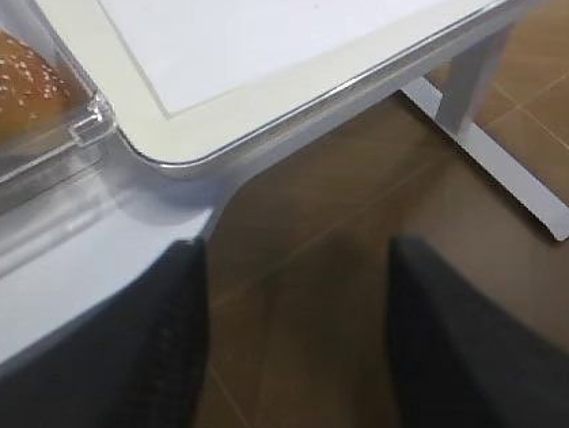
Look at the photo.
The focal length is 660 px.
How far off is the spot at (374, 326) from whoever took this picture? I need it in centimeters. 113.1
The spot at (446, 93) and the spot at (150, 223): which of them is farther from the lens? spot at (446, 93)
How far from the camera would you say the spot at (99, 378) is? I need it in centimeters. 7.4
Can you tell how far the spot at (367, 34) is from the camera? I need it in centimeters. 39.0
Tell me the distance from the camera to the spot at (322, 203). I need it in centimeters. 124.8
Length of the straight line joining the spot at (322, 203) and the spot at (374, 326)? I need it in centimeters. 25.1
Work out how far the spot at (162, 260) is from the camera's viewpoint. I need it in centimeters. 10.8
If you measured straight from the spot at (162, 260) to the spot at (367, 34) with a ruler, what would you get? I need it in centimeters. 31.3
